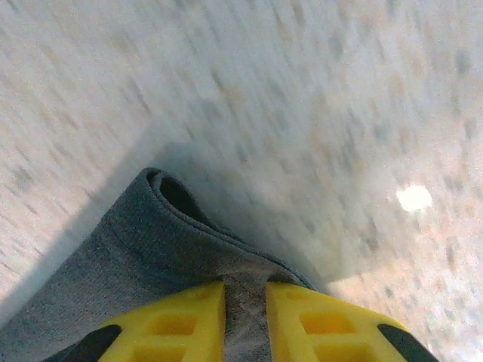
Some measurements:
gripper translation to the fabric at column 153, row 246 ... Left by 26 mm, up by 21 mm and back by 3 mm
